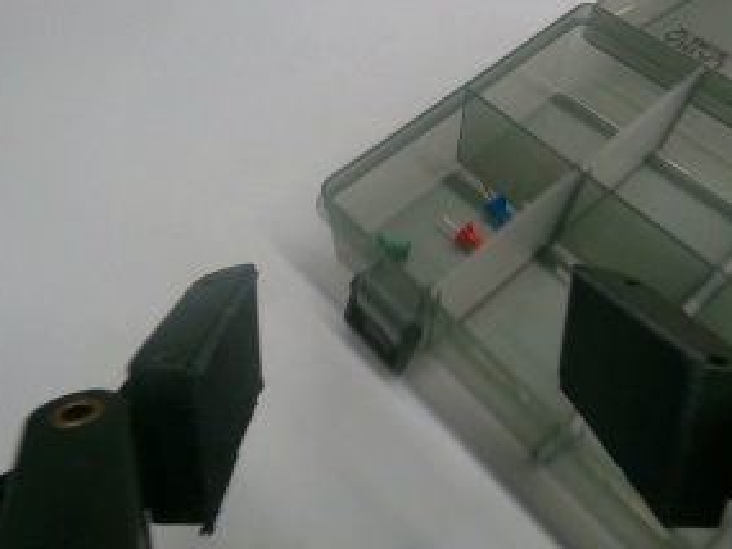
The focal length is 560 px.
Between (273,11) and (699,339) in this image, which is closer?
(699,339)

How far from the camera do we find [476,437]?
17.2 centimetres

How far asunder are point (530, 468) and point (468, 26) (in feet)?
0.655

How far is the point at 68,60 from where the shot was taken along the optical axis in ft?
0.868

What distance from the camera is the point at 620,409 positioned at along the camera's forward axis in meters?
0.082

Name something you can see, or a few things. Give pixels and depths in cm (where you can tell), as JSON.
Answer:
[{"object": "blue pin", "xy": [496, 209], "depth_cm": 20.5}, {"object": "red pin", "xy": [466, 237]}, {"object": "green pin", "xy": [394, 244]}, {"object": "grey see-through compartment box", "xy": [638, 193]}, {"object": "dark latch", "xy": [386, 319], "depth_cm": 16.5}]

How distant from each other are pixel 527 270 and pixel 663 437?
0.128 metres

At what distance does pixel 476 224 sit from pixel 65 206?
162 mm

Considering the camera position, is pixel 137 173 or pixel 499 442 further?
pixel 137 173

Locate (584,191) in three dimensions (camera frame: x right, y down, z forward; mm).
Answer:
(67, -26, 173)

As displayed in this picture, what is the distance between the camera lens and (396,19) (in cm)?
26.8

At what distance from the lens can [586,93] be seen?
0.238 metres

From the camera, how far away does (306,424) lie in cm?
17.6

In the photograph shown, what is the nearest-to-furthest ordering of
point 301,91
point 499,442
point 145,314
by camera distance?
1. point 499,442
2. point 145,314
3. point 301,91

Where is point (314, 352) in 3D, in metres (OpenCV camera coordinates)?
(-0.017, 0.026, 0.188)

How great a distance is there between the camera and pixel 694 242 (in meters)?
0.203

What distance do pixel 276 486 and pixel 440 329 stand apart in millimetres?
69

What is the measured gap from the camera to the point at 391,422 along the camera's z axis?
6.91 inches
